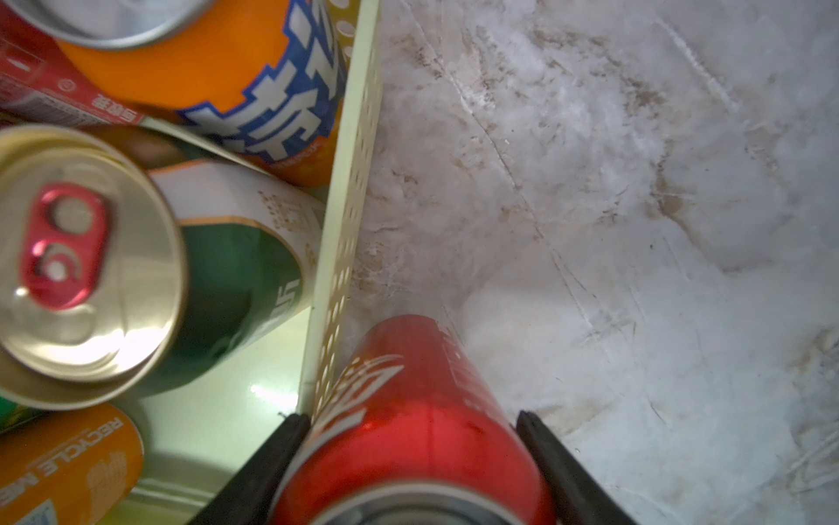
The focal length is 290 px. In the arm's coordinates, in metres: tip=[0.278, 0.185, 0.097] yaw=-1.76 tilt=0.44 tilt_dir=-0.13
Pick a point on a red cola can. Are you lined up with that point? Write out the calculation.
Red cola can: at (464, 478)
Where the gripper would land: (419, 346)
Offset right in the picture ≈ 0.011 m
Offset up in the picture ≈ 0.013 m (measured parallel to the ground, though from here the point appears below the landing spot)
Picture right, in the arm's axes = (cos(yaw), sin(yaw)) = (cos(-1.76), sin(-1.76)) = (-0.188, -0.982)
Picture up, in the arm's axes = (-sin(yaw), cos(yaw)) = (0.982, -0.188)
Move = offset right × picture right + offset up × picture up = 0.011 × (-0.188, -0.982) + 0.013 × (0.982, -0.188) = (0.011, -0.013) m
Target = tip + move = (0.278, 0.185) + (0.011, -0.013) = (0.289, 0.172) m
Length of the move = √(0.011² + (-0.013)²) = 0.017 m
Lined up (within 0.02 m)? 0.017 < 0.02, so yes
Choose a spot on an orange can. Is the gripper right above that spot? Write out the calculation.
Orange can: at (71, 460)
Where the gripper would land: (419, 346)
Offset right in the picture ≈ -0.166 m
Offset up in the picture ≈ -0.041 m
Picture right, in the arm's axes = (cos(yaw), sin(yaw)) = (cos(-1.76), sin(-1.76)) = (-0.188, -0.982)
Picture up, in the arm's axes = (-sin(yaw), cos(yaw)) = (0.982, -0.188)
Move = offset right × picture right + offset up × picture up = -0.166 × (-0.188, -0.982) + (-0.041) × (0.982, -0.188) = (-0.009, 0.171) m
Target = tip + move = (0.278, 0.185) + (-0.009, 0.171) = (0.269, 0.356) m
Length of the move = √((-0.009)² + 0.171²) = 0.171 m
Lined up (within 0.02 m)? 0.171 ≥ 0.02, so no
